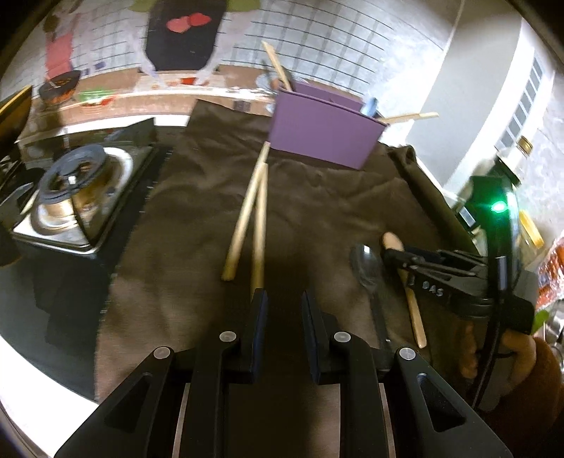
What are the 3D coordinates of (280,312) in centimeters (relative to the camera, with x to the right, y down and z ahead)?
(-0.2, 6.1, 17.0)

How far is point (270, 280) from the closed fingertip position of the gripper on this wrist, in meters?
0.057

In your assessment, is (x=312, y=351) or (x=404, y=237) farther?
(x=404, y=237)

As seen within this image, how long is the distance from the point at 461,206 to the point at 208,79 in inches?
22.13

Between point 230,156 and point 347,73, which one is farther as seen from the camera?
point 347,73

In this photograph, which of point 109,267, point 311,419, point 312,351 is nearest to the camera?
point 312,351

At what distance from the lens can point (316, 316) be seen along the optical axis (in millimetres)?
93

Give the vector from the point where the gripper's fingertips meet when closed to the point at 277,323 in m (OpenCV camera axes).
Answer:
(-0.004, 0.033, 0.033)

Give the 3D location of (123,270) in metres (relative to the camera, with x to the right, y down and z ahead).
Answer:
(-0.132, 0.027, 0.143)

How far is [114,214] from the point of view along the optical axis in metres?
0.180

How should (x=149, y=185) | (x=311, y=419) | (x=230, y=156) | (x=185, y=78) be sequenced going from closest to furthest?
(x=311, y=419) → (x=149, y=185) → (x=230, y=156) → (x=185, y=78)

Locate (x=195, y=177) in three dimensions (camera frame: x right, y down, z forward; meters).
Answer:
(-0.103, -0.071, 0.235)

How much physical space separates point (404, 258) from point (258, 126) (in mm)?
327

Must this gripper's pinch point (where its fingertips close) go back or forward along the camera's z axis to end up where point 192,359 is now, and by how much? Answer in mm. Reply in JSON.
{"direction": "back", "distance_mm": 63}

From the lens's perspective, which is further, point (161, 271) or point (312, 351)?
point (161, 271)

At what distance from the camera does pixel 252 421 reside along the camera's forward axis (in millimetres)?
109

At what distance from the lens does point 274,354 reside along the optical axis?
0.146 m

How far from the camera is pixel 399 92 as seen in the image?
1.168ft

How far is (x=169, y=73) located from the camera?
30.0 centimetres

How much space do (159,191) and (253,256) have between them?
13.0 centimetres

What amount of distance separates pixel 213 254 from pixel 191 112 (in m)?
0.293

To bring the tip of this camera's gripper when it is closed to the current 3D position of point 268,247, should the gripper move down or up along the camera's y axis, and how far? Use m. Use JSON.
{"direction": "up", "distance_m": 0.026}

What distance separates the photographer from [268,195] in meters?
0.254

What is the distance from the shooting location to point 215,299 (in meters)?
0.162

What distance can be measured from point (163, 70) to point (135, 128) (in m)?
0.209

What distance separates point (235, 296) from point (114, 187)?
20.2 centimetres

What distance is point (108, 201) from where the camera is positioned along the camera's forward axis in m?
0.183
